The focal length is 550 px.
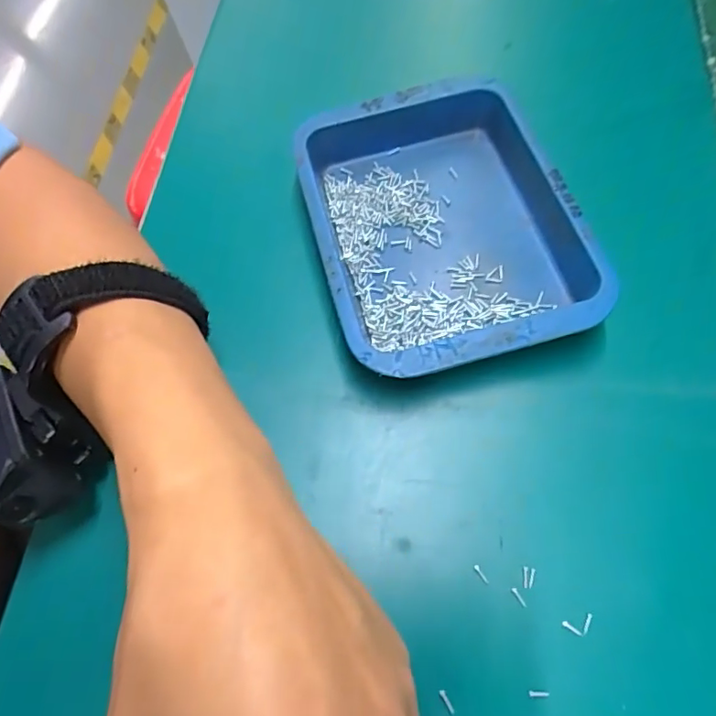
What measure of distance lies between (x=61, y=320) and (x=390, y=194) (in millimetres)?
171

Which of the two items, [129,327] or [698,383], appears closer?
[129,327]

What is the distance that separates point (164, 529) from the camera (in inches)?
5.75

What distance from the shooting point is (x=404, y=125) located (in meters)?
0.30

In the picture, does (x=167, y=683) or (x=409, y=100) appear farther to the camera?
(x=409, y=100)

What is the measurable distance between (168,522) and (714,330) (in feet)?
0.80

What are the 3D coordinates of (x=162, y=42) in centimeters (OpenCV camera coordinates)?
(-44.6, -72.0, 126.6)

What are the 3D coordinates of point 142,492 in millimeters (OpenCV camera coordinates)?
(-59, 37, 152)

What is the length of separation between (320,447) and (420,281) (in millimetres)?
93

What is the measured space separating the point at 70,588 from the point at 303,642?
14.3cm

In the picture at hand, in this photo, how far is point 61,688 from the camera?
0.22 metres

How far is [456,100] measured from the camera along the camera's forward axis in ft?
0.96

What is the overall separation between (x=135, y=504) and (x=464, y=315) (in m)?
0.17

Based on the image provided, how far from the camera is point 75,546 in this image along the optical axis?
9.11 inches

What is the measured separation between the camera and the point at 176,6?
3.370 ft

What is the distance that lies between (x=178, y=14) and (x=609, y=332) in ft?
3.64

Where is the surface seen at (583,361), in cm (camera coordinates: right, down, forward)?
(10.3, 0.1, 25.4)

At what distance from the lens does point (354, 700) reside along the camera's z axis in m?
0.13

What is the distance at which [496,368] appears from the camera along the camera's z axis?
0.858 feet

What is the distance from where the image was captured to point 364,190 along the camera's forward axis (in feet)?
0.96

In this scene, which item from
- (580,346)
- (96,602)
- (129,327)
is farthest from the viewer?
(580,346)

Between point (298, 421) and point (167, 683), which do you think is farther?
point (298, 421)

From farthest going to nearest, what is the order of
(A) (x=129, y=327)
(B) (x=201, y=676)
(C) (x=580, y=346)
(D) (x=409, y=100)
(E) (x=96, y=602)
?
(D) (x=409, y=100) → (C) (x=580, y=346) → (E) (x=96, y=602) → (A) (x=129, y=327) → (B) (x=201, y=676)
